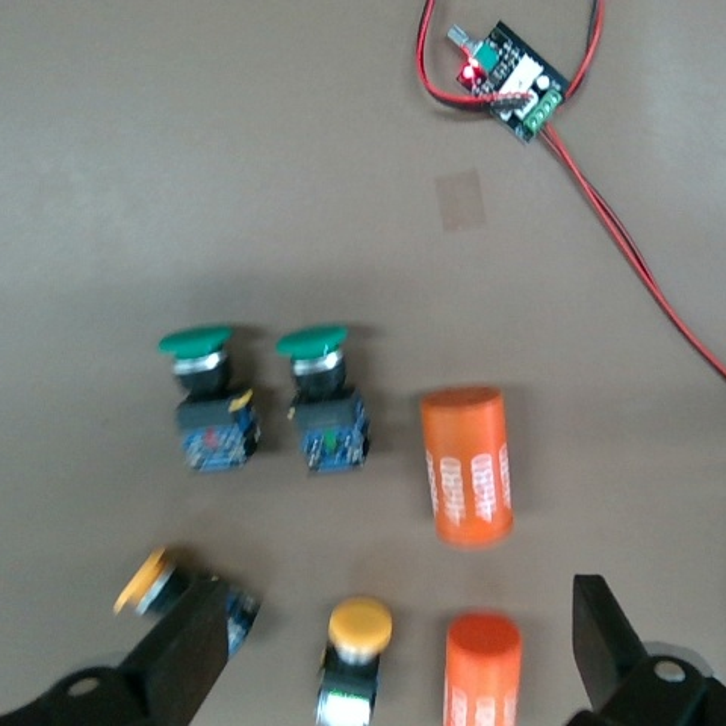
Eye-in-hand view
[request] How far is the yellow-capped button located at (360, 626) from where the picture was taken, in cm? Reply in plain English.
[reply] The yellow-capped button located at (360, 626) appears at a camera distance of 36.2 cm.
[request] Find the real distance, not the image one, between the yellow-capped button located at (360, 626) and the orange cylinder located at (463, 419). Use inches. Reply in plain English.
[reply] Taking depth into account, the yellow-capped button located at (360, 626) and the orange cylinder located at (463, 419) are 6.2 in apart.
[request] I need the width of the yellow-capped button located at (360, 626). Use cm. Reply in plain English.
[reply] The real-world width of the yellow-capped button located at (360, 626) is close to 3.8 cm.
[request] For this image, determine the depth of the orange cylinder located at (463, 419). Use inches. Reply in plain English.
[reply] From the viewpoint of this photo, the orange cylinder located at (463, 419) is 12.0 in away.
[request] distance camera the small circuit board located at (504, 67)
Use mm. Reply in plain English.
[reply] From the lens, the small circuit board located at (504, 67) is about 291 mm away.
